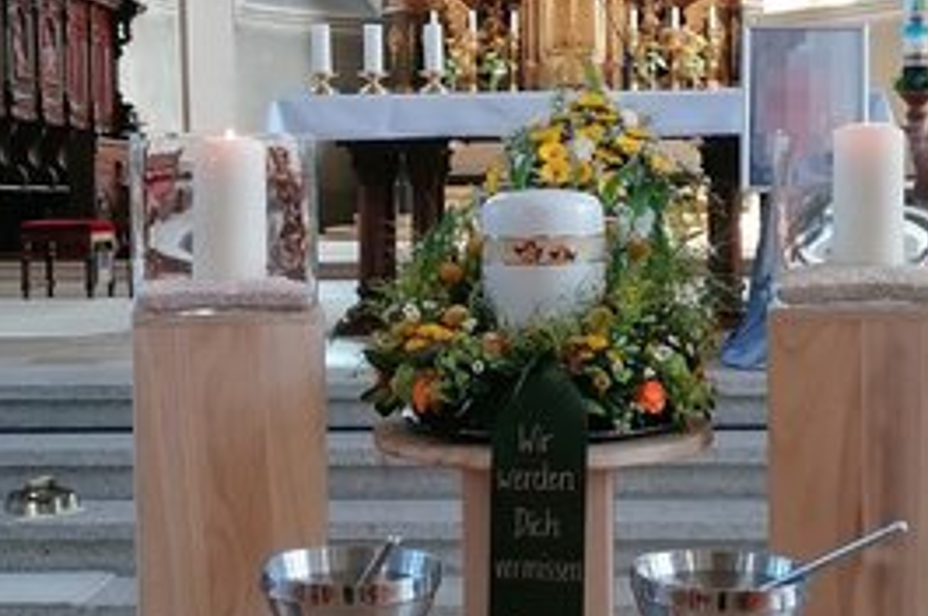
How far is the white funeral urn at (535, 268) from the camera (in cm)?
220.5
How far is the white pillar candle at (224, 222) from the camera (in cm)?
226.4
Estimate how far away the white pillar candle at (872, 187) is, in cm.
222.3
